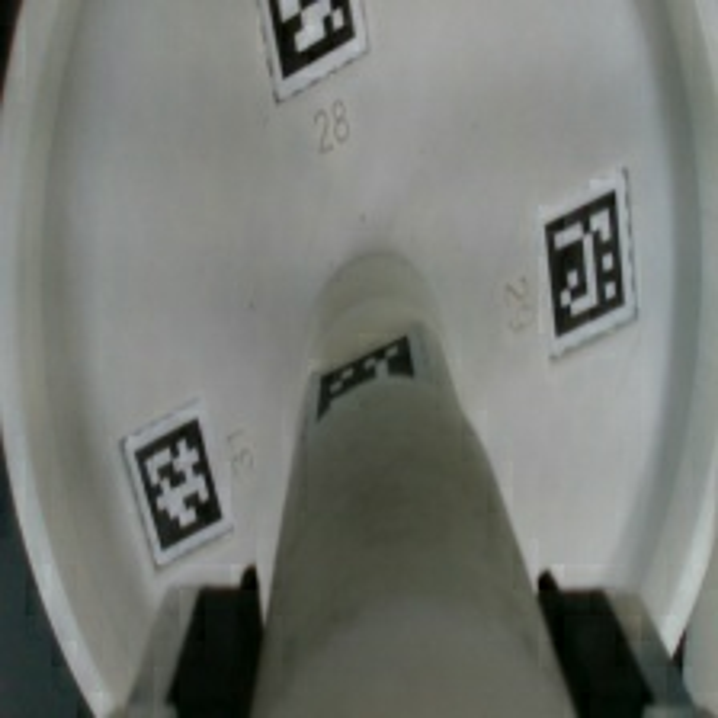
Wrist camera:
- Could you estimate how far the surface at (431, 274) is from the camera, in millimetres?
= 148
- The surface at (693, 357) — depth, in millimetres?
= 149
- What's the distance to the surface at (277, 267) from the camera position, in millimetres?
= 147
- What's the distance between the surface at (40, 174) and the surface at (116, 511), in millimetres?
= 59
